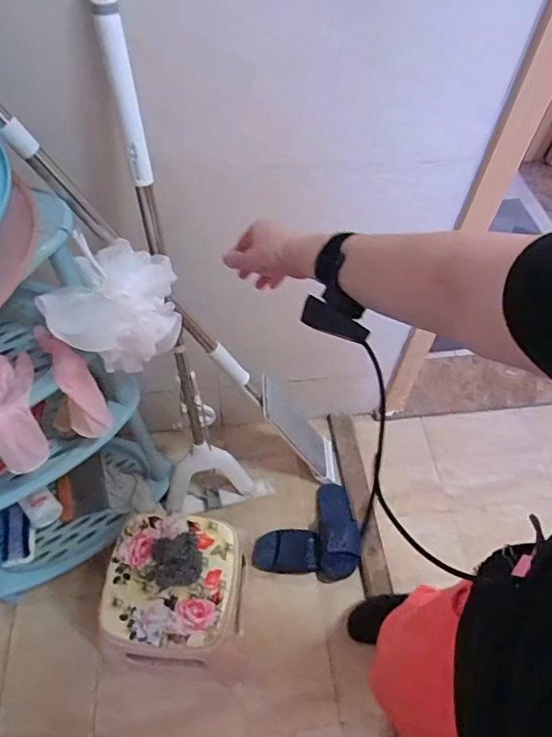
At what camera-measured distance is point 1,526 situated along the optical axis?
110.6 cm

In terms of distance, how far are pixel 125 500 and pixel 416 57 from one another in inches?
41.60

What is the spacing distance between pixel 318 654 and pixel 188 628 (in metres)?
0.371

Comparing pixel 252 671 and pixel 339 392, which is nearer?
pixel 252 671

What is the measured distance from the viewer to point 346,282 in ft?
1.499

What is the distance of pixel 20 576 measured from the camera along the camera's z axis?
42.05 inches

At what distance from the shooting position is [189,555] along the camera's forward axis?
37.06 inches

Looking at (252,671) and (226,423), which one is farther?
(226,423)

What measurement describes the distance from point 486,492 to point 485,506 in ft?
0.123

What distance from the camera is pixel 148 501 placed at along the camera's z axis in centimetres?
117.9

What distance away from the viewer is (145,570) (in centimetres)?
92.6

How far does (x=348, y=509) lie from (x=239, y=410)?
0.382 metres

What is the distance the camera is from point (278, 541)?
47.99 inches

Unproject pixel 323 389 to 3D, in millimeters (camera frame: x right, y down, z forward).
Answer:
(128, 58, 1341)

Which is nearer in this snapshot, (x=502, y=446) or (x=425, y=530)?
(x=425, y=530)

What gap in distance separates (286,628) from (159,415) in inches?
23.83

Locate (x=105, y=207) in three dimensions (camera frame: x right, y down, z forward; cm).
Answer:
(-26.0, -24.5, 75.9)

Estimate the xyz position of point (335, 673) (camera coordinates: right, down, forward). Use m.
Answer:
(0.129, 0.659, 1.076)

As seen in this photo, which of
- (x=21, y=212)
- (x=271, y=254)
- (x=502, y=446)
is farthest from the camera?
(x=502, y=446)

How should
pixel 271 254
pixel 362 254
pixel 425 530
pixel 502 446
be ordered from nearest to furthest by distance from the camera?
pixel 362 254
pixel 271 254
pixel 425 530
pixel 502 446

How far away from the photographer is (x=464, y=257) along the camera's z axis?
14.14 inches

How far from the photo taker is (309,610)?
1.162 m

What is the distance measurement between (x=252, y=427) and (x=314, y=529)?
318mm
